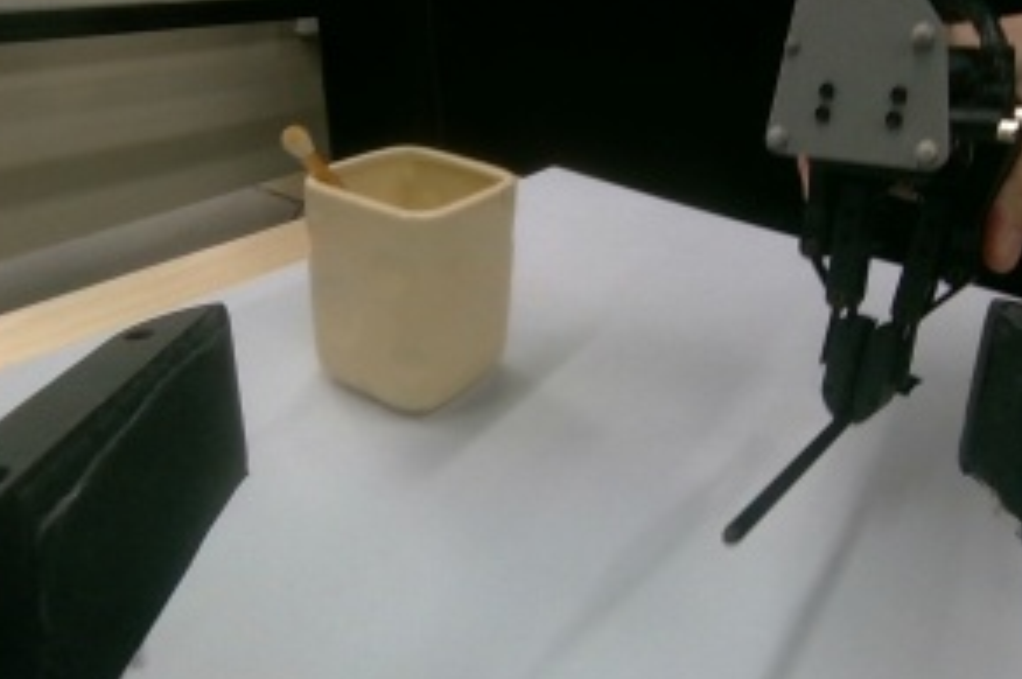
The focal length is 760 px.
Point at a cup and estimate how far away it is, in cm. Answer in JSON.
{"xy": [411, 281], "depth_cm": 33.7}
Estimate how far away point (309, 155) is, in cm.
34.8
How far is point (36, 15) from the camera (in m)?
0.968
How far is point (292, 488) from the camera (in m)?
0.326
